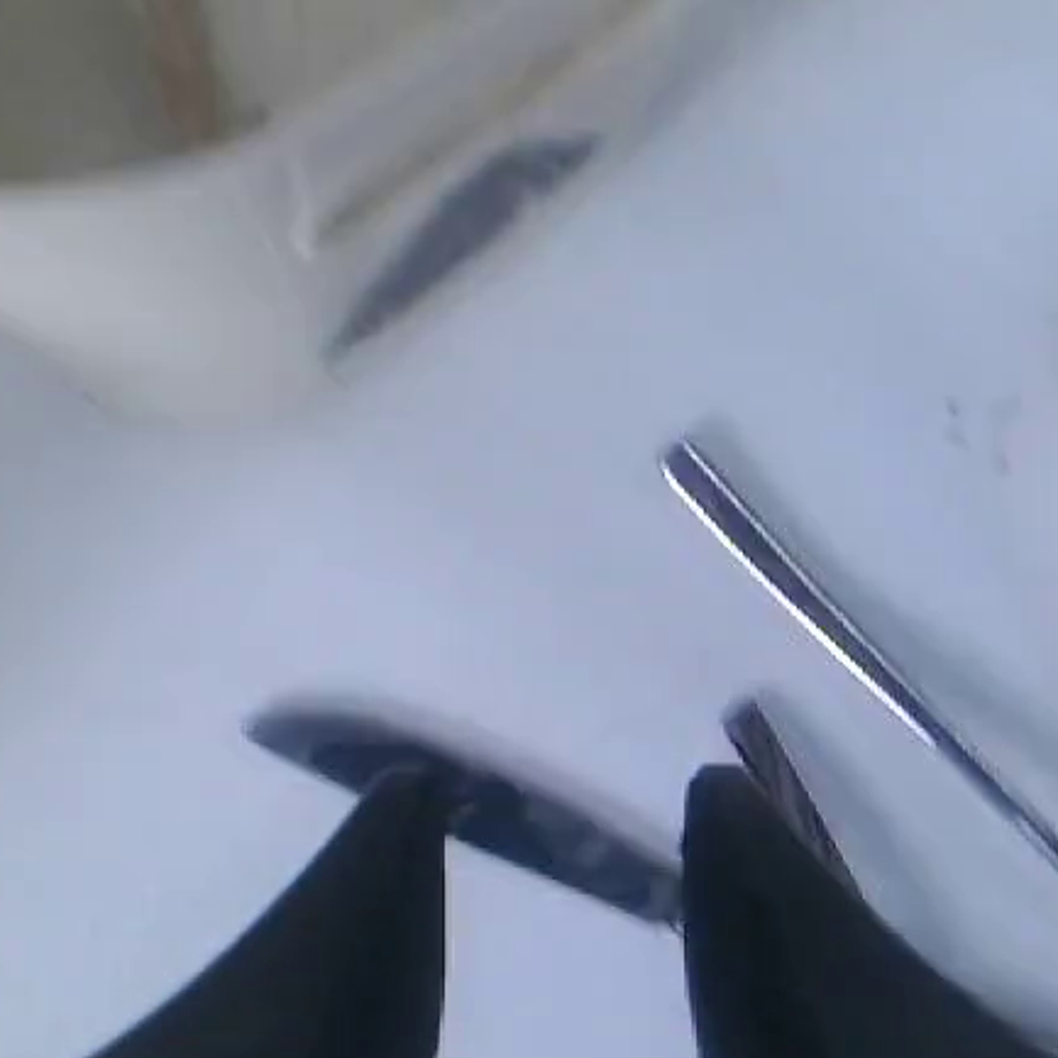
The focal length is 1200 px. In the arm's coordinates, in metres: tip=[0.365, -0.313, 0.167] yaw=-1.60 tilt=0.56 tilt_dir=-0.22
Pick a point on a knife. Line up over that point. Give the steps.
Knife: at (529, 824)
Spot straight below the gripper: (479, 806)
Offset right in the picture ≈ 0.011 m
Offset up in the picture ≈ -0.004 m
Picture right, in the arm's axes = (cos(yaw), sin(yaw)) = (cos(-1.60), sin(-1.60)) = (-0.029, -1.000)
Picture up, in the arm's axes = (-sin(yaw), cos(yaw)) = (1.000, -0.029)
Move = offset right · picture right + offset up · picture up = 0.011 · (-0.029, -1.000) + (-0.004) · (1.000, -0.029) = (-0.004, -0.011) m
Goal = tip + move = (0.365, -0.313) + (-0.004, -0.011) = (0.361, -0.324) m
Distance to move = √((-0.004)² + (-0.011)²) = 0.012 m
Already lined up (within 0.02 m)? 0.012 < 0.02, so yes
